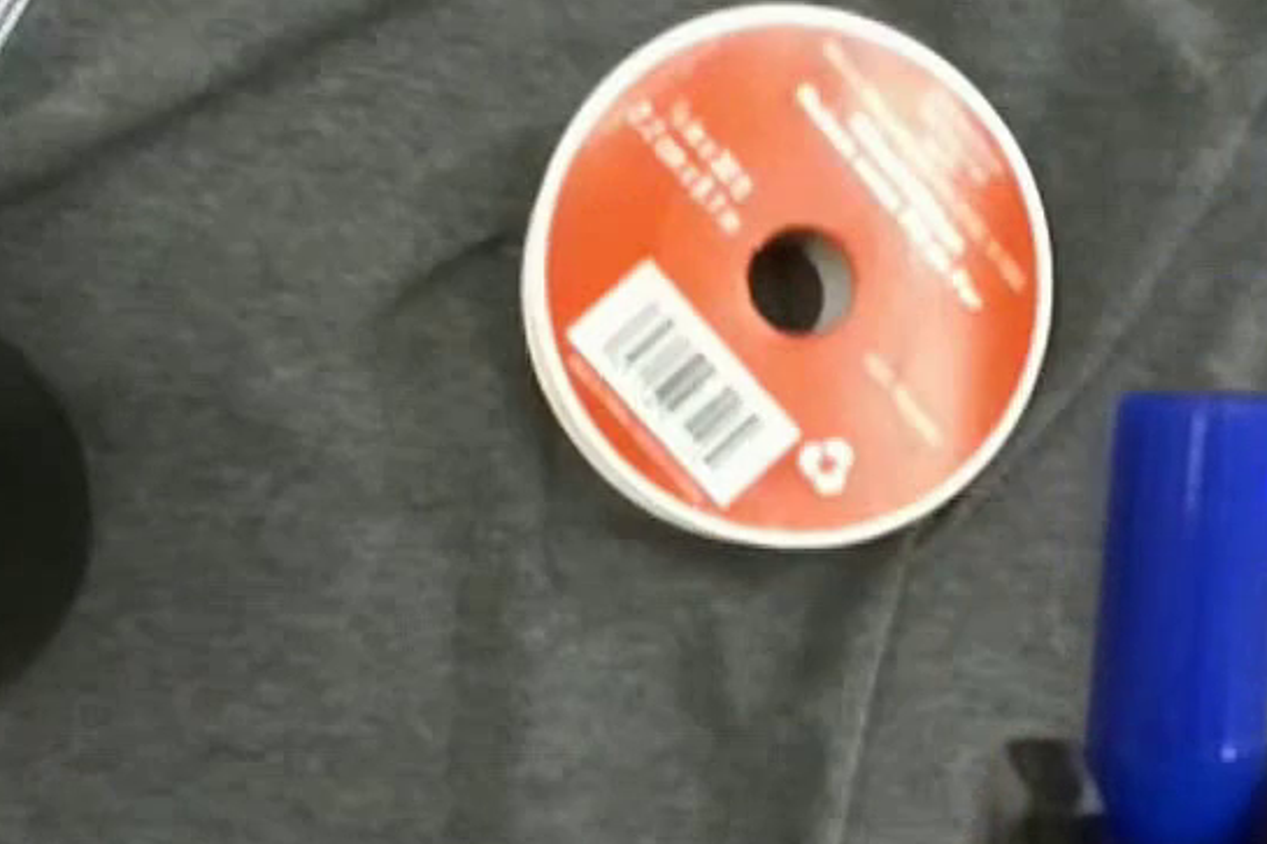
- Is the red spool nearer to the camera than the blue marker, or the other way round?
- The blue marker is nearer.
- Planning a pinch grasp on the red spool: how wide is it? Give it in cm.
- Best guess: 10.1 cm.
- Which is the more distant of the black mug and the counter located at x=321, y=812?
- That's the counter.
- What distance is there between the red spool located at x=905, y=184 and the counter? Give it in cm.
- ~16.5 cm
